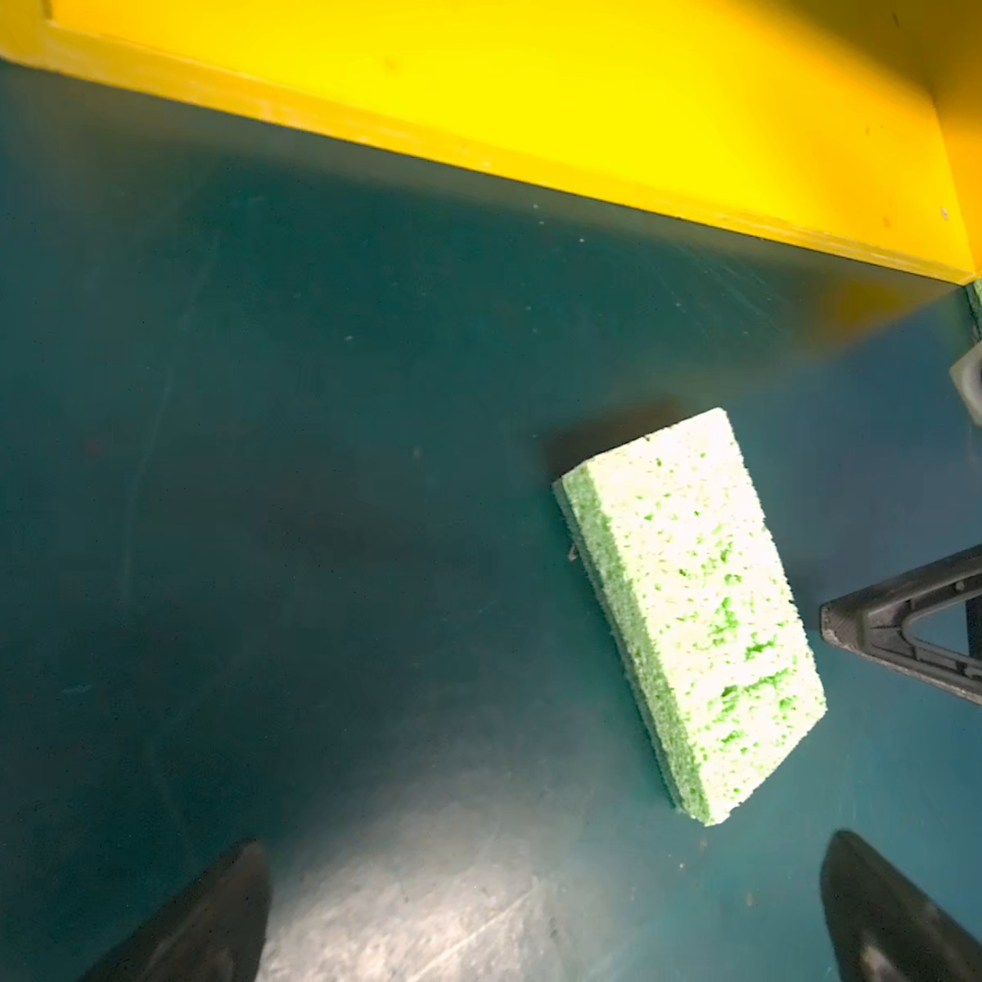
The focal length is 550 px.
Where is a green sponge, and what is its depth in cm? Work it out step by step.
Location: (663, 509)
Opposite edges: (636, 440), (765, 777)
Span in the image = √((765 − 636)² + (777 − 440)²) = 361 px
Real span ≈ 10.7 cm
Distance = focal length × real span ÷ span in the image = 550 × 10.7 ÷ 361 = 16.3 cm
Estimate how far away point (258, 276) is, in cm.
14.0
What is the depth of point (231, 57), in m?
0.13
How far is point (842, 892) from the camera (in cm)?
8.3
